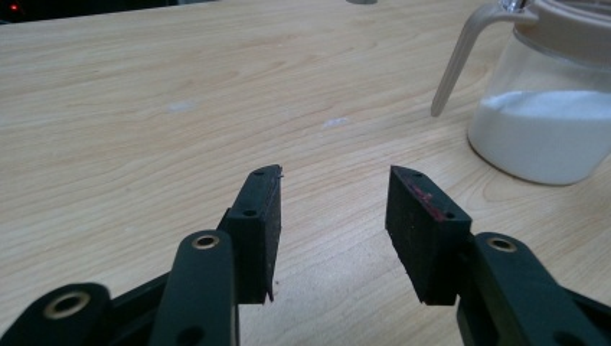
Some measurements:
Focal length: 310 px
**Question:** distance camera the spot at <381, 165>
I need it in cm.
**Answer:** 20.7

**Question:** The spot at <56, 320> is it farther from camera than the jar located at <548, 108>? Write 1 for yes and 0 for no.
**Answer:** 0

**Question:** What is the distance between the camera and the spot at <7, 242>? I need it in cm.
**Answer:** 15.8

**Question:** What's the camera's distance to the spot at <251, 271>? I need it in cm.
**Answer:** 7.6

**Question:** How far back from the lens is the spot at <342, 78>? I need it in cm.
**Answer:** 29.3

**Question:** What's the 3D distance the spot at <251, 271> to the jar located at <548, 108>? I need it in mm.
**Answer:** 183

